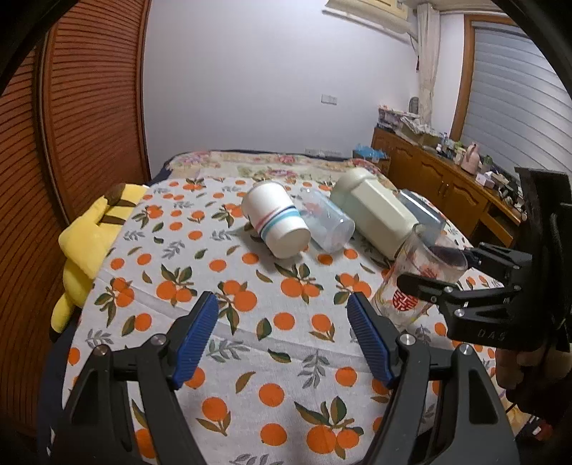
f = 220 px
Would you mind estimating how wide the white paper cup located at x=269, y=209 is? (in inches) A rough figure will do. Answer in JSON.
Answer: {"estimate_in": 2}
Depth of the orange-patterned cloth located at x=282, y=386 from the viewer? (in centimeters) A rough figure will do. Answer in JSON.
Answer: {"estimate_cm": 15}
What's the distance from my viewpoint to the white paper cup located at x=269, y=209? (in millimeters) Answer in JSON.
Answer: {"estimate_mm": 260}
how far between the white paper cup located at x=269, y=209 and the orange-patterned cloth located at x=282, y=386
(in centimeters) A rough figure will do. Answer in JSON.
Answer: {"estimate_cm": 19}
